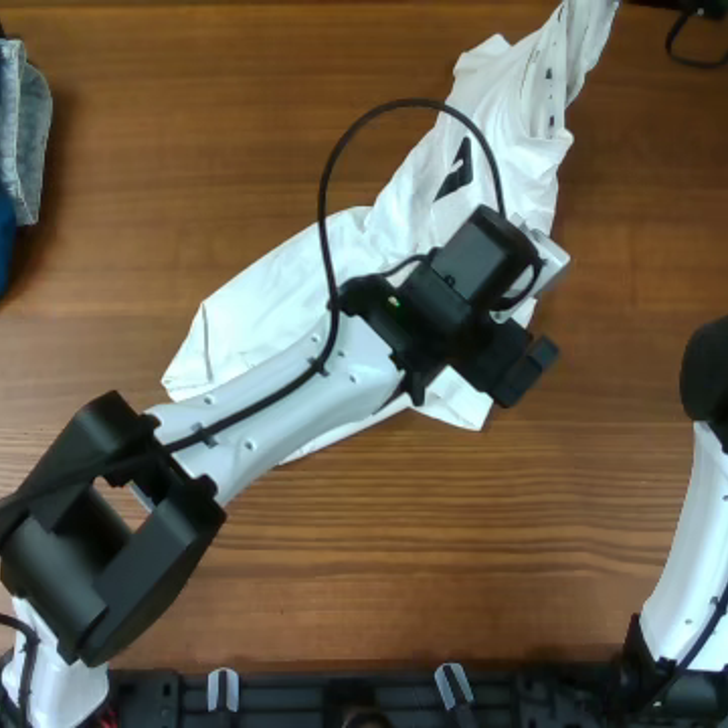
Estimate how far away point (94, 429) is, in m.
0.458
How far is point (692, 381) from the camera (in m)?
0.611
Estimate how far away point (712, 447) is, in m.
0.601
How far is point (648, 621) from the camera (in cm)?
69.7
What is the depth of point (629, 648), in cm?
73.0
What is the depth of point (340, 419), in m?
0.572
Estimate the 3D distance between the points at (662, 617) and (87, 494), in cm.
43.3
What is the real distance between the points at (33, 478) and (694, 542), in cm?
44.4
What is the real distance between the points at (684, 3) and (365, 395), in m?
0.406
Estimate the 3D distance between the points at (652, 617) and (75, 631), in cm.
43.9
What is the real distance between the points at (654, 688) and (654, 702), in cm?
1.4
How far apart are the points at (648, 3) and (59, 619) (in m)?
0.610
